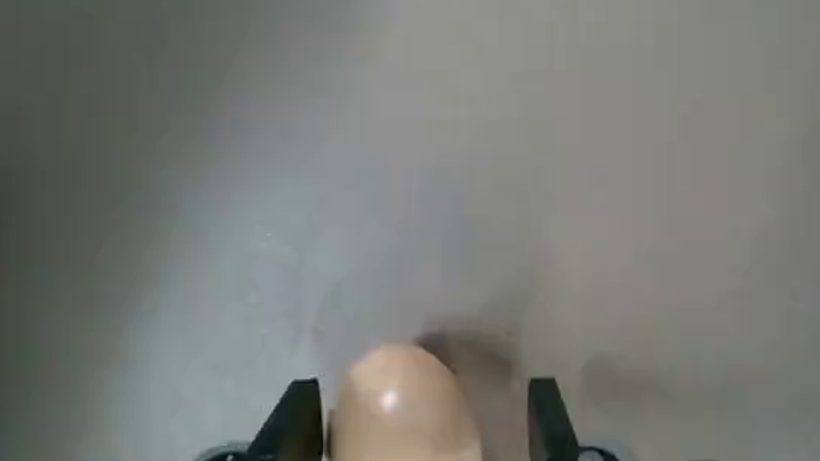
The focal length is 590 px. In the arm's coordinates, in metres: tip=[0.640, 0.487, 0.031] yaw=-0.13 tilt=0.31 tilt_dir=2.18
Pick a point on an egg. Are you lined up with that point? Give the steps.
Egg: pixel (405, 440)
Going straight down, the gripper lands at: (427, 399)
Gap right in the picture ~ -0.001 m
Gap up in the picture ~ -0.006 m
Picture right, in the arm's axes = (cos(yaw), sin(yaw)) = (cos(-0.13), sin(-0.13)) = (0.992, -0.130)
Picture up, in the arm's axes = (-sin(yaw), cos(yaw)) = (0.130, 0.992)
Move = gap right * picture right + gap up * picture up = -0.001 * (0.992, -0.130) + (-0.006) * (0.130, 0.992) = (-0.002, -0.006) m
Goal = tip + move = (0.640, 0.487) + (-0.002, -0.006) = (0.638, 0.481) m
Distance to move = sqrt((-0.002)**2 + (-0.006)**2) = 0.006 m
Lined up (within 0.02 m)? 0.006 < 0.02, so yes
